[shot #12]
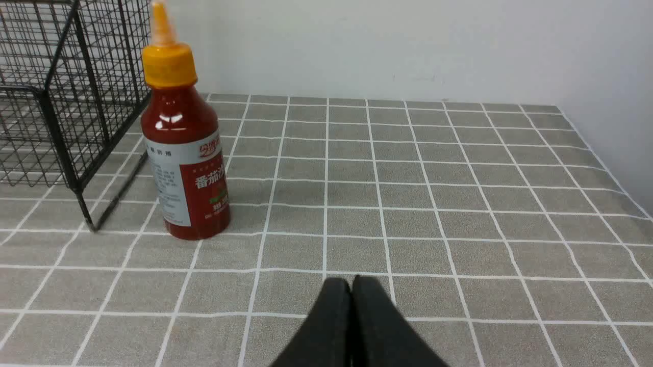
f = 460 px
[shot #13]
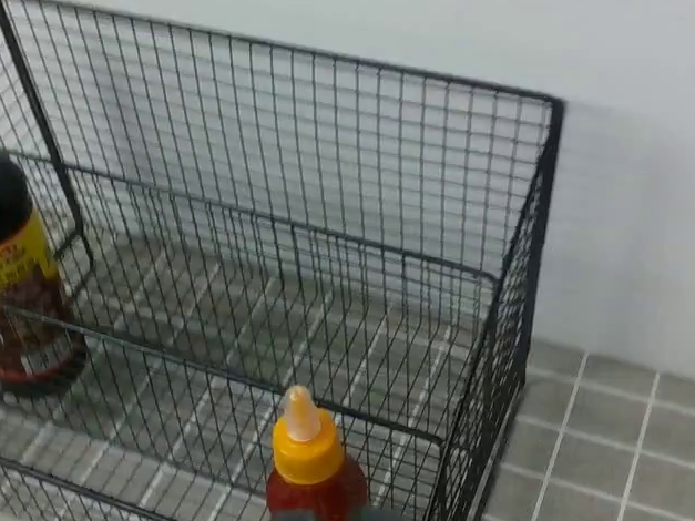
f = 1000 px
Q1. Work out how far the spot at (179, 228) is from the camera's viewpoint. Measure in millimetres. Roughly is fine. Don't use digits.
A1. Seven hundred forty-three millimetres

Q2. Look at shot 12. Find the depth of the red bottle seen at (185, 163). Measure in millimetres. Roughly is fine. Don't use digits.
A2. Three hundred thirty-one millimetres

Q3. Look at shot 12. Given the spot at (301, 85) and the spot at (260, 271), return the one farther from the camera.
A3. The spot at (301, 85)

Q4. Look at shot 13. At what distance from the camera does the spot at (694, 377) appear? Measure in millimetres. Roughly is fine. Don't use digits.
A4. Seven hundred twenty-seven millimetres

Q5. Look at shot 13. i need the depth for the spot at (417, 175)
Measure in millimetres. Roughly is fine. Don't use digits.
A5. Six hundred sixty-five millimetres

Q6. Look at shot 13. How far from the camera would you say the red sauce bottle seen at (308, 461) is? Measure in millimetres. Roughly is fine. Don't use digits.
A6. Four hundred fifty-eight millimetres

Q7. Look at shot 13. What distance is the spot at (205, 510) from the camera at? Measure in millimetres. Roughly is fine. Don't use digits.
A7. Six hundred forty-five millimetres

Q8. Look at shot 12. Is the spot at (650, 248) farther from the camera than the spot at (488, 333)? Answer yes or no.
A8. Yes

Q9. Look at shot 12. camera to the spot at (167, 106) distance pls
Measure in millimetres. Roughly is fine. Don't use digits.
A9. Three hundred fourteen millimetres

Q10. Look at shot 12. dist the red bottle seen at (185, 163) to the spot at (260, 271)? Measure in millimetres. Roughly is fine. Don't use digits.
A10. Ninety-eight millimetres

